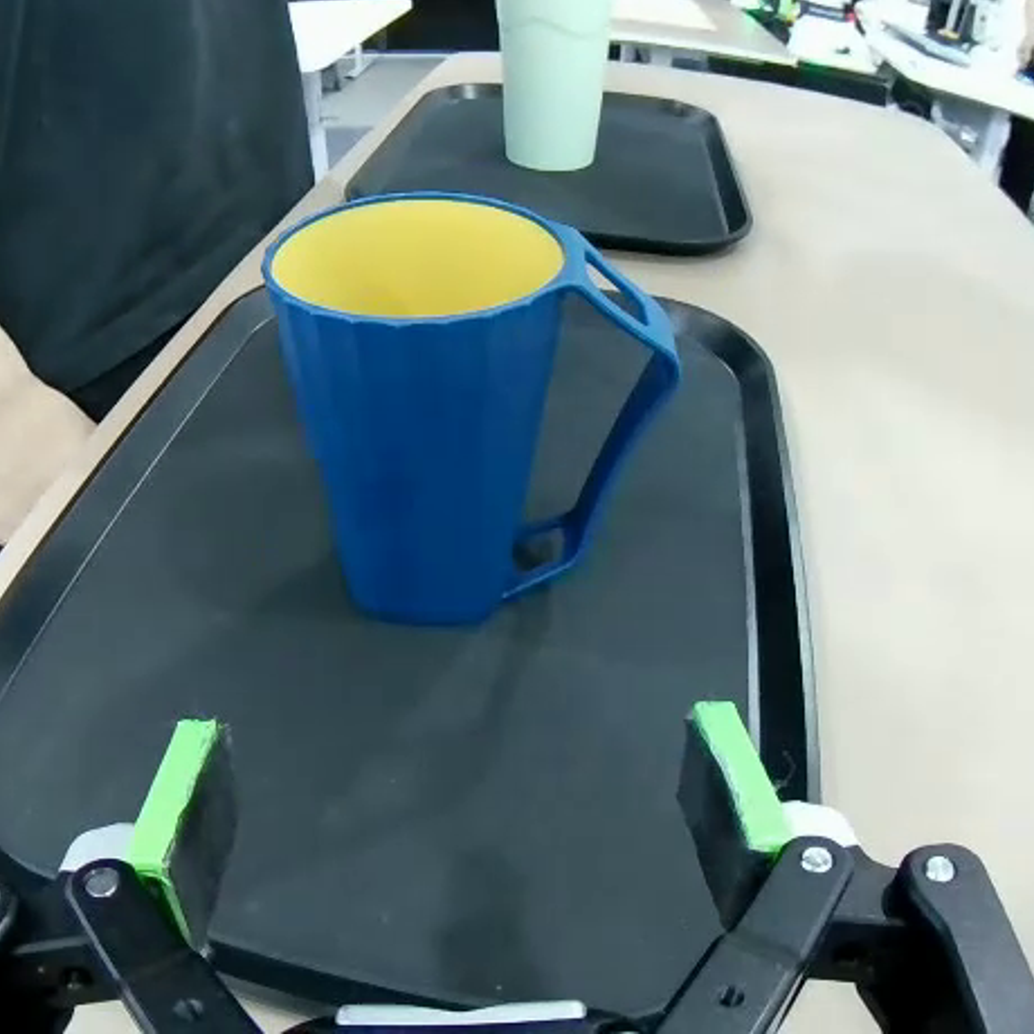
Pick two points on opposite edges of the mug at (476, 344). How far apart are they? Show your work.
Physical size ≈ 12.7 cm
Opposite edges: (433, 193), (545, 582)
Size in pixels = sqrt((545 - 433)^2 + (582 - 193)^2) = 405 px
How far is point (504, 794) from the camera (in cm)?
21.4
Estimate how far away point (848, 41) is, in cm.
152.6
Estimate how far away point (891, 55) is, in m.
1.56
